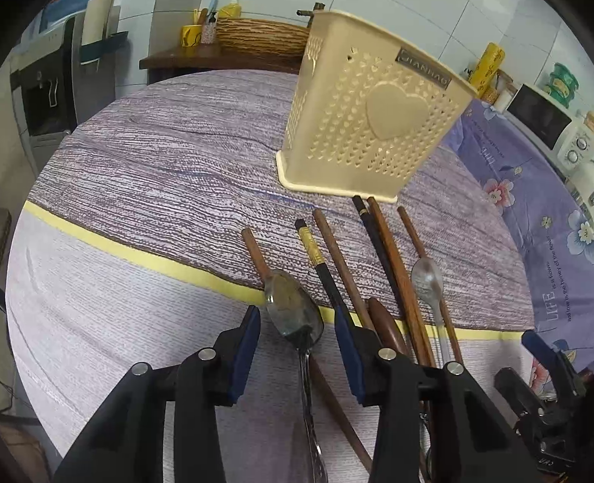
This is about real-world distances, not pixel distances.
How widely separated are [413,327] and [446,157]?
1.457ft

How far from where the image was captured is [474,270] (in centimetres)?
21.9

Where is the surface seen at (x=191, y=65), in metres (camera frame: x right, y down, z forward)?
(-0.327, -0.552, 0.518)

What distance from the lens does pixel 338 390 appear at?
0.12m

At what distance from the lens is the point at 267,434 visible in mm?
93

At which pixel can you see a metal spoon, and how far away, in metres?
[293, 307], 0.122 metres

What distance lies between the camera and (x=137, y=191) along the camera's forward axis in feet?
0.53

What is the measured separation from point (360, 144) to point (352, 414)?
0.638 ft

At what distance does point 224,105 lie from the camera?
282mm

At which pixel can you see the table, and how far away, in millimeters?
(145, 166), 177 millimeters

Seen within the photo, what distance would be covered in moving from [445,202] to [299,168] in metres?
0.24

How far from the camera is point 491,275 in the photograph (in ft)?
0.74

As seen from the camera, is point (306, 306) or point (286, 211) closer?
point (306, 306)

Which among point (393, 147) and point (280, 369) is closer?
point (280, 369)

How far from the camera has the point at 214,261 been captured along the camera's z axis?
0.15 meters

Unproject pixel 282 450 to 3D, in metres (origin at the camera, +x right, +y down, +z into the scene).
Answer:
(-0.008, 0.112, 0.088)

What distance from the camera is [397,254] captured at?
184mm

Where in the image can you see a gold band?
(319, 259)

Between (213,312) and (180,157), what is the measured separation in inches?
6.05

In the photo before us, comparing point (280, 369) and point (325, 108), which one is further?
point (325, 108)
